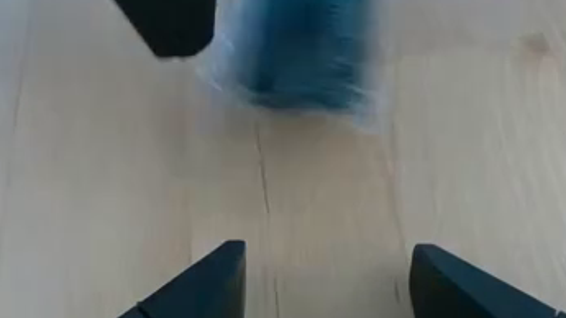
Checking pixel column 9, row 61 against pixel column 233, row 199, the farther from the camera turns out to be pixel column 9, row 61.
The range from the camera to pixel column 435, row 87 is 133 millimeters.
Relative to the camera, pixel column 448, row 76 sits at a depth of 134 millimeters.
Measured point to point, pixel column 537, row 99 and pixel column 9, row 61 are 142 millimeters apart.
